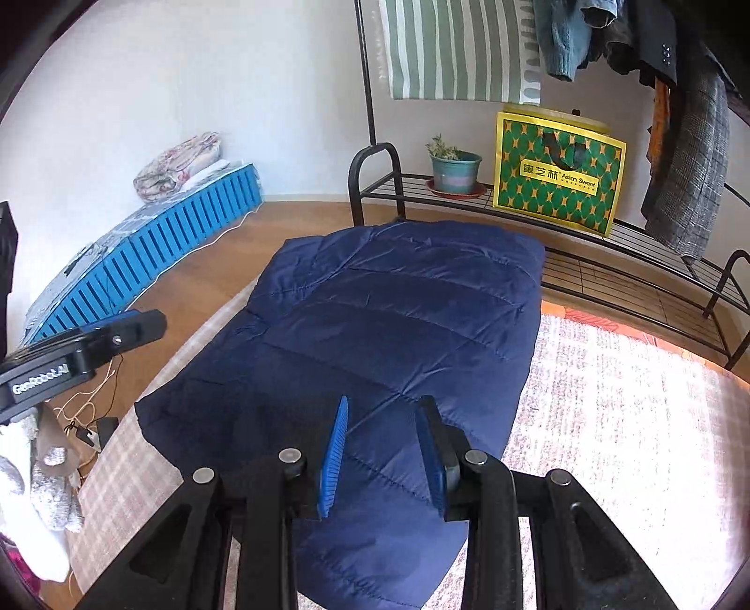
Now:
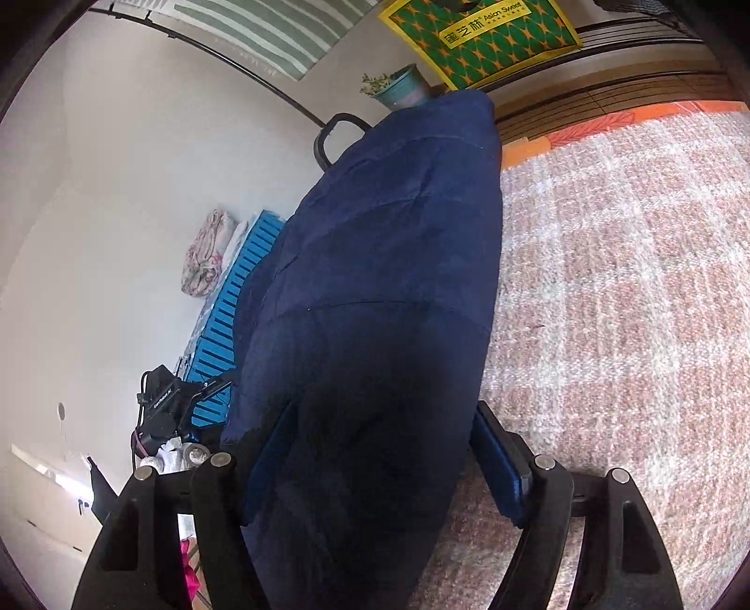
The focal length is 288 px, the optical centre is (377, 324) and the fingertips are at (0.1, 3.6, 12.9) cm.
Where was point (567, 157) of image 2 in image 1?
[571, 329]
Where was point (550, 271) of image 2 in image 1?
[544, 385]
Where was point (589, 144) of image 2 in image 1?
[586, 329]
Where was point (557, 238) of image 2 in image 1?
[552, 370]
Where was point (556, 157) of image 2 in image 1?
[565, 325]
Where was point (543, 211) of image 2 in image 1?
[549, 352]
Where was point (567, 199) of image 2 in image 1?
[564, 353]
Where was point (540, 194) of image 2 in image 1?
[550, 341]
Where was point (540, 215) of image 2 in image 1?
[547, 353]
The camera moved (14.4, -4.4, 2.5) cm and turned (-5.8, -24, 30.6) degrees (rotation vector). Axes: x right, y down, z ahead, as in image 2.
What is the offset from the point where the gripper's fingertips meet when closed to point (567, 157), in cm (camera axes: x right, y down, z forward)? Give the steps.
Match in image 1: (571, 329)
Lens distortion: too large to triangulate
Depth by eye ≈ 12.6 cm
Right of the camera ≈ 11.7 cm
Down from the camera ≈ -10.3 cm
Offset = (right, down, depth) − fingertips = (11.7, -10.3, 12.6) − (0.1, 3.6, 12.9) = (11.6, -13.9, -0.3) cm
Would closing now pinch that exact spot? no
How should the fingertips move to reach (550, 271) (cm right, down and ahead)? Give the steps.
Match in image 1: (544, 385)
Lens distortion: too large to triangulate
Depth by eye ≈ 11.2 cm
Right of the camera ≈ 7.8 cm
Down from the camera ≈ -2.4 cm
Offset = (right, down, depth) − fingertips = (7.8, -2.4, 11.2) − (0.1, 3.6, 12.9) = (7.7, -6.0, -1.7) cm
Would closing now pinch that exact spot? no
